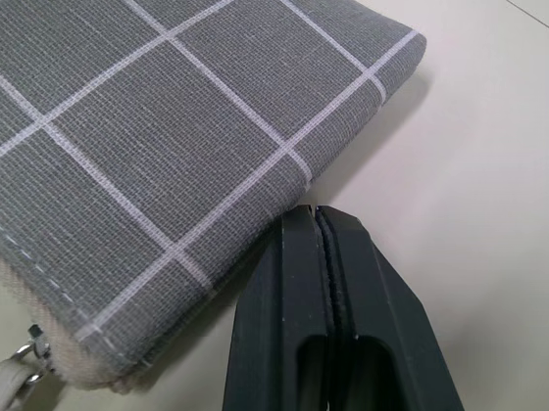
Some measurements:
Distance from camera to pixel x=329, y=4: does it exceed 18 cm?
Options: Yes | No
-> No
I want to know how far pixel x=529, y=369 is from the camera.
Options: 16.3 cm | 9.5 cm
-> 9.5 cm
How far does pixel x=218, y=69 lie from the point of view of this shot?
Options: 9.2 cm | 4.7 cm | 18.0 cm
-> 9.2 cm
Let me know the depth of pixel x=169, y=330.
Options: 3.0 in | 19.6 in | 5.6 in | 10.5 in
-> 3.0 in
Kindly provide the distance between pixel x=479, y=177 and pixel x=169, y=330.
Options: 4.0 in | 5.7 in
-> 4.0 in
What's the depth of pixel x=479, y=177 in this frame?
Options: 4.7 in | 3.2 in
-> 4.7 in
